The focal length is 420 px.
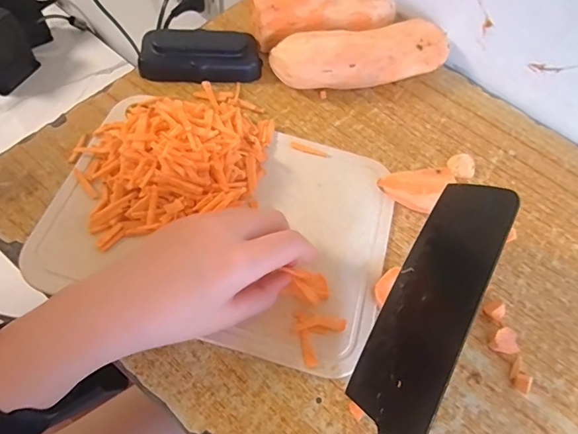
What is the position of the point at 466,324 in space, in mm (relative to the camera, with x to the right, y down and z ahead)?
(94, 57, 222)

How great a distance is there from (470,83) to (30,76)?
705 mm

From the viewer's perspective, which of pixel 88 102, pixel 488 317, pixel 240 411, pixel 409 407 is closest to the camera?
pixel 409 407

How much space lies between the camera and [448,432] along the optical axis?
263 mm

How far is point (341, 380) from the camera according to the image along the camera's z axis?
27.1 cm

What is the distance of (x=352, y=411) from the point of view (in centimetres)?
26.3

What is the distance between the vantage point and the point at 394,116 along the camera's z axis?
0.370 metres

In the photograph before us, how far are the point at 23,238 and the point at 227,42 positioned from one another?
0.704 feet

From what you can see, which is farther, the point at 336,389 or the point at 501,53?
the point at 501,53

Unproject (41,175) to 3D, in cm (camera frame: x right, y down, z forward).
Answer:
(-18.0, -3.0, 30.6)

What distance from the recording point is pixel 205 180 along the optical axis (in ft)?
0.958

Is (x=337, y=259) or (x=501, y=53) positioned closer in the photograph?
(x=337, y=259)

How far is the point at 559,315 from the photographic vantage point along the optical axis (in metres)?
0.303

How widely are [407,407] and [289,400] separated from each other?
0.075m

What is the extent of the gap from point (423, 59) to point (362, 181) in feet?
0.405

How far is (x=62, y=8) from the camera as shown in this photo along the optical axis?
77.7cm

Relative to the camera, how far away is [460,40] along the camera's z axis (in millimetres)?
375

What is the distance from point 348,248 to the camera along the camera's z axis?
1.014 feet

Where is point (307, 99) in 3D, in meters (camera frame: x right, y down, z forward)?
(0.016, -0.102, 0.368)

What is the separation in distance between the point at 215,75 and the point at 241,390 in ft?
0.825

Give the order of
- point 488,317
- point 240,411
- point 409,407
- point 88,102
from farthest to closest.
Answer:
point 88,102, point 488,317, point 240,411, point 409,407

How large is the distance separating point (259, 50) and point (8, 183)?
8.92 inches

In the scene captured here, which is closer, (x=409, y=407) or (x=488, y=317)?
(x=409, y=407)
